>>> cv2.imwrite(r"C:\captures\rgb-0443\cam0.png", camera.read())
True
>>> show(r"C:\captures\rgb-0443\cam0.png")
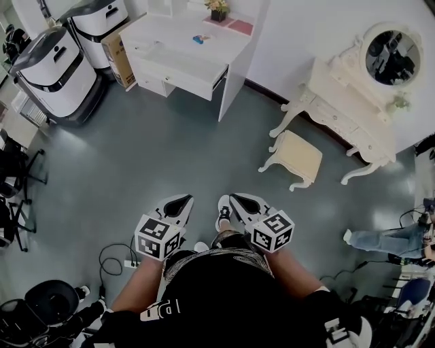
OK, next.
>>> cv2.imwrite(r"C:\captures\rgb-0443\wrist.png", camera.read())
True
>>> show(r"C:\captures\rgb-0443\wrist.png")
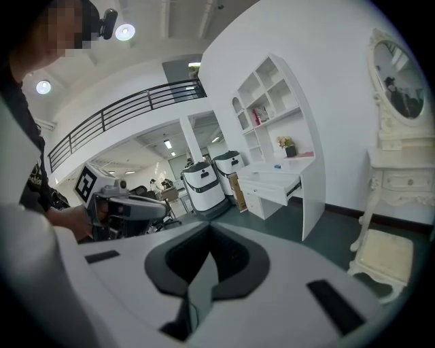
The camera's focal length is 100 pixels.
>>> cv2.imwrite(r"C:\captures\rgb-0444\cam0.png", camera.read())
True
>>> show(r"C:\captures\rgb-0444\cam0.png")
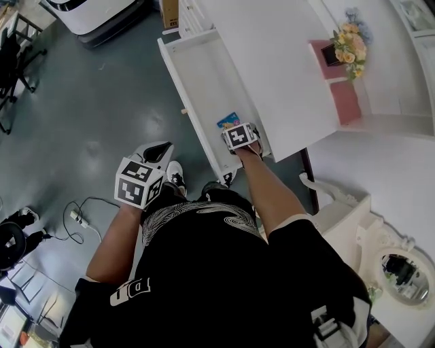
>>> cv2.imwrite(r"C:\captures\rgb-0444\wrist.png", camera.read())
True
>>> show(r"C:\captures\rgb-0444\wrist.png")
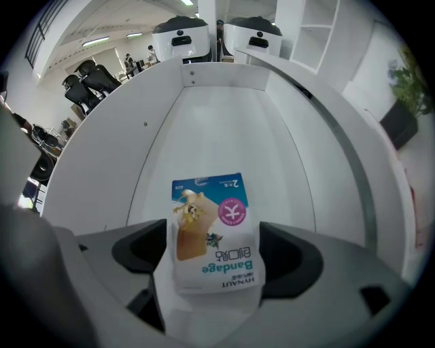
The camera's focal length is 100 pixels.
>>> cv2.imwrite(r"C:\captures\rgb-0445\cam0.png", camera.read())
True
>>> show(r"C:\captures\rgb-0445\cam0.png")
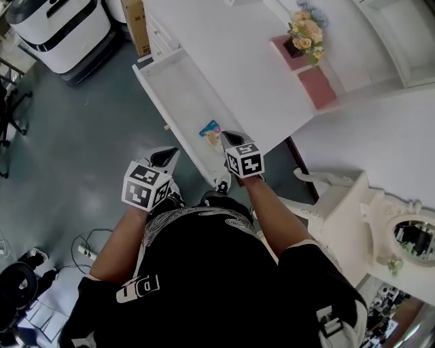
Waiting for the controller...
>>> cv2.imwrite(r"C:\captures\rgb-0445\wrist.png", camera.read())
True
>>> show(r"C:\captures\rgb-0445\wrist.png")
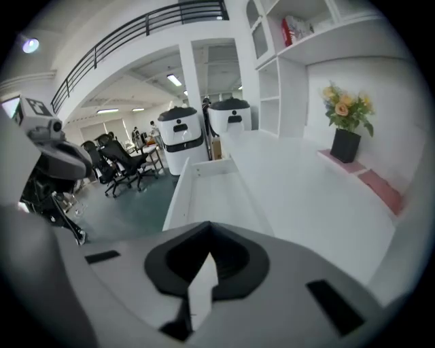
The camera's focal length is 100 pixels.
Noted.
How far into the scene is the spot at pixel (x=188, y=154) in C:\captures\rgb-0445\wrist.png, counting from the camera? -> about 135cm
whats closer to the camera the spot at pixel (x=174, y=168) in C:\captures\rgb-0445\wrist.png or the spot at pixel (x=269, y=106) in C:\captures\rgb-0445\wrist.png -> the spot at pixel (x=269, y=106) in C:\captures\rgb-0445\wrist.png
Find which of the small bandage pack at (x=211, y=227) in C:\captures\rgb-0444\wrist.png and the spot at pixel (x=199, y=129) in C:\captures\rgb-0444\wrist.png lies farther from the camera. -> the spot at pixel (x=199, y=129) in C:\captures\rgb-0444\wrist.png
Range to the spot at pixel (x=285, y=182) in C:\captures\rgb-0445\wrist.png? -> about 25cm
